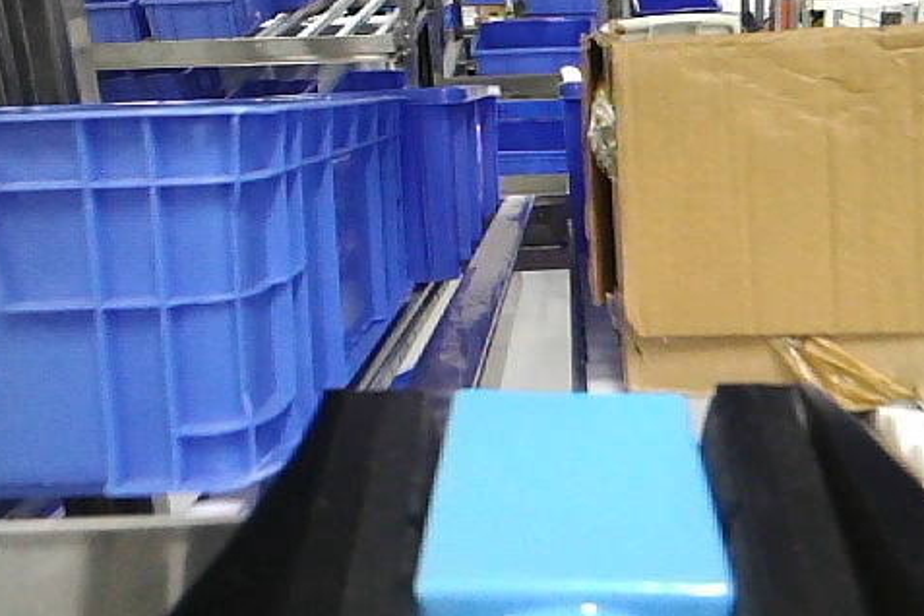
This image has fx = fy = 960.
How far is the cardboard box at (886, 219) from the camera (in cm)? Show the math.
Real size ≈ 18.0 cm
Edge pixels: (886, 30), (886, 400)
Size in the image = 400 - 30 = 370 px
Depth = focal length * real size / size in the image = 960 * 18.0 / 370 = 46.7 cm
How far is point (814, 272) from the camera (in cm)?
47.0
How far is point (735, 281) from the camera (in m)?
0.475
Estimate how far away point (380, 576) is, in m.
0.079
